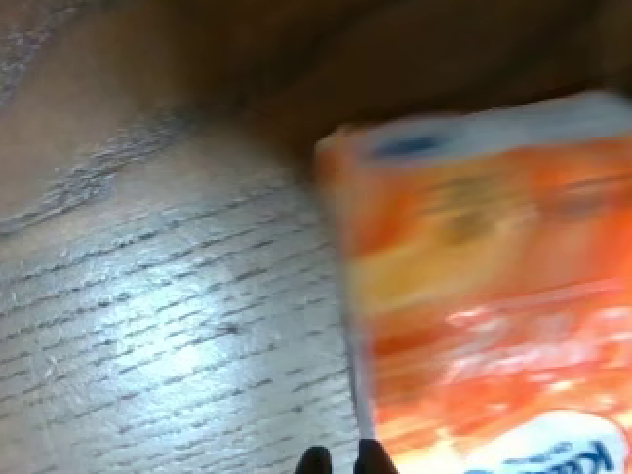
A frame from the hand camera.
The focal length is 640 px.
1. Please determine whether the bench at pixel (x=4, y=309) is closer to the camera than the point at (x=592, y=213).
No.
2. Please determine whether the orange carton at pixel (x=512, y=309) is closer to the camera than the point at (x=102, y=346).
Yes.
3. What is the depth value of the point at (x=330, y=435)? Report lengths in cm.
I'd estimate 14.2 cm.
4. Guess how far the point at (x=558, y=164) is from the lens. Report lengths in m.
Depth: 0.085 m.
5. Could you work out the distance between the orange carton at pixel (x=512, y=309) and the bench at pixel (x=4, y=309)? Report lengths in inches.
Roughly 3.7 in in a straight line.
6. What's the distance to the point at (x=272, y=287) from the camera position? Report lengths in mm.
I'd estimate 125 mm.
